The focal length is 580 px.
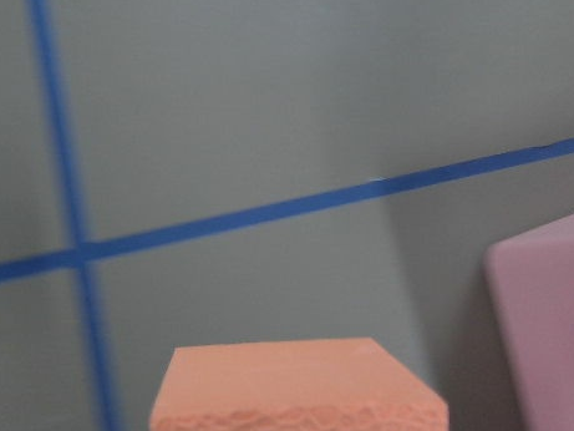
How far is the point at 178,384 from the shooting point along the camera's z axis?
4.89 inches

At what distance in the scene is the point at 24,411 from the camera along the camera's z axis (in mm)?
290

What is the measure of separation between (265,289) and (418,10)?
0.204 metres

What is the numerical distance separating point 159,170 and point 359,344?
19.9cm

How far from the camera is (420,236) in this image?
367mm

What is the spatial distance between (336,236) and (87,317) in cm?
14.9

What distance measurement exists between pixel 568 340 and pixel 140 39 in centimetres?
29.5

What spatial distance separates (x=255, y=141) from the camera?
337 millimetres

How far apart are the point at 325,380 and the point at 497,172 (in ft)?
0.976

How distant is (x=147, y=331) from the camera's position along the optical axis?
1.024 ft

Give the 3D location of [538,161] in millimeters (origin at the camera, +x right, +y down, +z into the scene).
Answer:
(168, -36, 397)

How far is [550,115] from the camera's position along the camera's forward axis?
1.319 ft

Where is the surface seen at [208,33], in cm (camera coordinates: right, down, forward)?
(-4.6, -10.6, 33.2)

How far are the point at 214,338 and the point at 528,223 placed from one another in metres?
0.220

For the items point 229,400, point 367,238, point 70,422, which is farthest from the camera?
point 367,238

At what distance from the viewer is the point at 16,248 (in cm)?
29.3

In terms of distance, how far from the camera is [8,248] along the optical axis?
0.292 meters

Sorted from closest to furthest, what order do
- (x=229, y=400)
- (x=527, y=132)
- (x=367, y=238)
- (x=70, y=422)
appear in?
(x=229, y=400) → (x=70, y=422) → (x=367, y=238) → (x=527, y=132)

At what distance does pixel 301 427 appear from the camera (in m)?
0.113

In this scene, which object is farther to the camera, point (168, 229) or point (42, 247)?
point (168, 229)

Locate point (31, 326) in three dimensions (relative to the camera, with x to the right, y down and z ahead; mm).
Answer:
(-133, 58, 294)

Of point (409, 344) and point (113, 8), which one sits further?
point (409, 344)

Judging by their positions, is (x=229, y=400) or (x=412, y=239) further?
(x=412, y=239)
